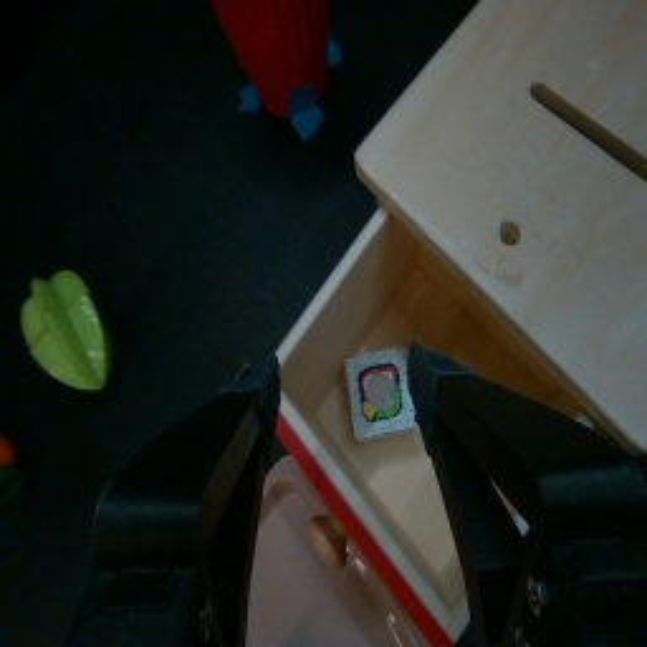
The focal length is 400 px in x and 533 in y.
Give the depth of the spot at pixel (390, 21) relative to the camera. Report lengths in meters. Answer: 0.348
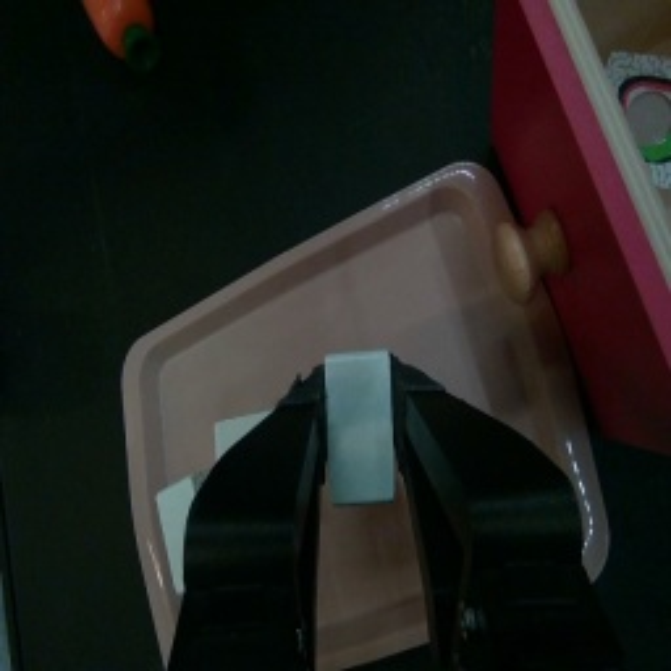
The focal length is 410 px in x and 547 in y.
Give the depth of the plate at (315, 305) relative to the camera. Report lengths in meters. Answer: 0.209
